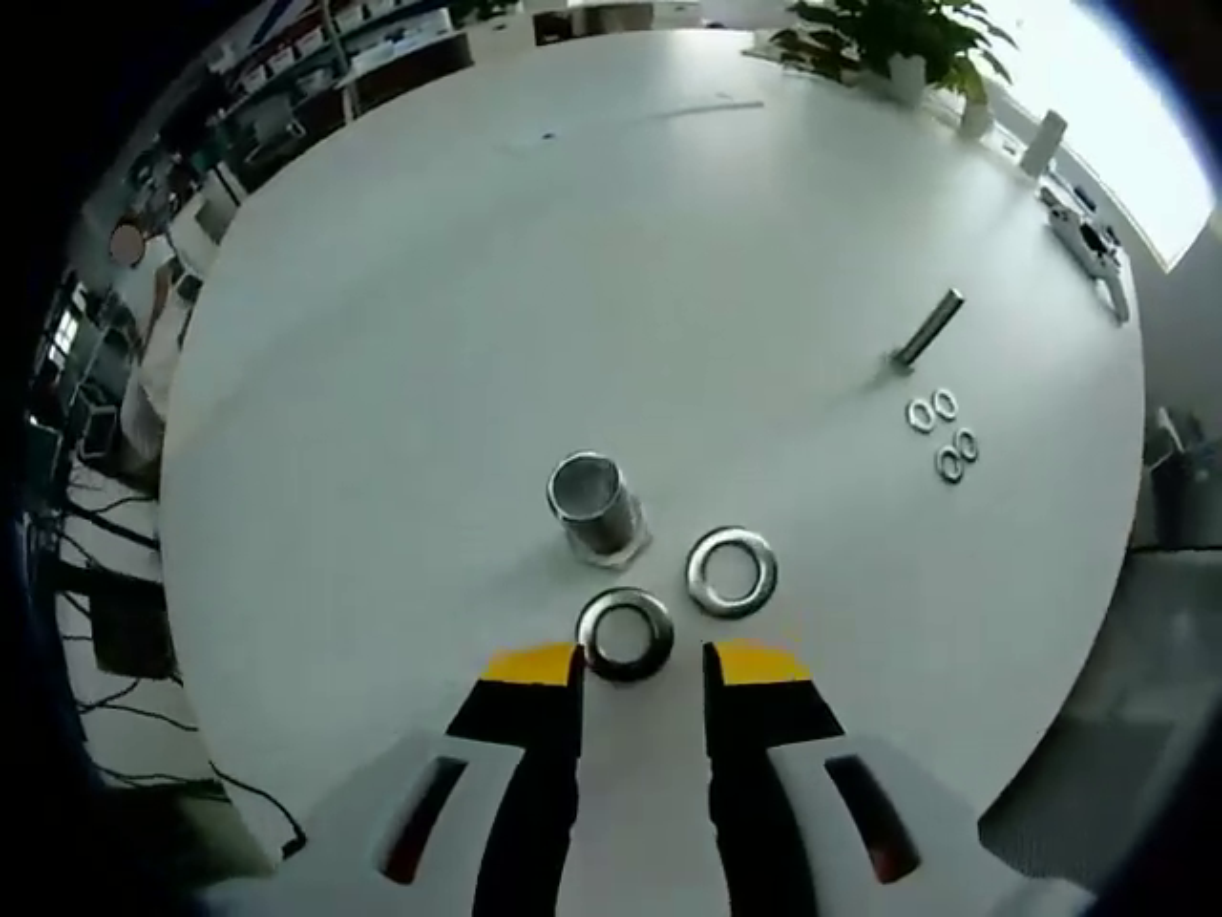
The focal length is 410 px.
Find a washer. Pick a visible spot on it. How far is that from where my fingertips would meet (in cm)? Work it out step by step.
Where the fingertips would meet: pixel (631, 626), depth ~ 12.4 cm
Washer: pixel (732, 535), depth ~ 15.1 cm
Ahead = object depth - fingertip depth = 15.1 - 12.4 = 2.7 cm
Right of the fingertips ~ 3.8 cm
Down from the fingertips ~ -2.5 cm
Total distance = sqrt(ahead**2 + right**2 + down**2) = sqrt(2.7**2 + 3.8**2 + (-2.5)**2) = 5.3 cm
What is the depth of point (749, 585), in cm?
14.7
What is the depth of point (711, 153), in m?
0.244
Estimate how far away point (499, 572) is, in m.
0.150
